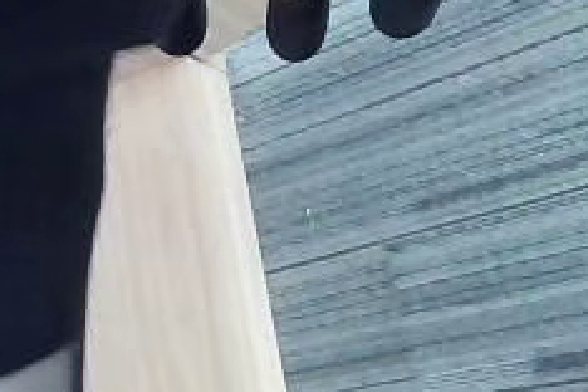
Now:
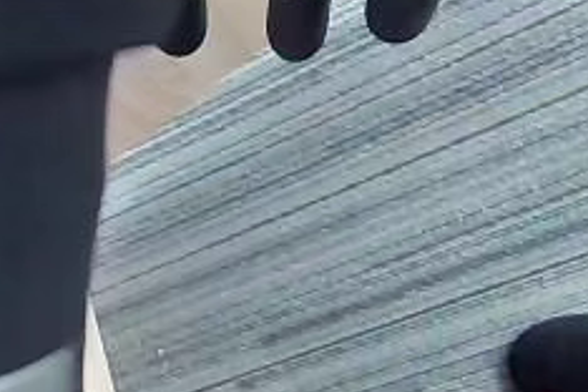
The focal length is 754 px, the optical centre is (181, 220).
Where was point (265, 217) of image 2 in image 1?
[430, 78]
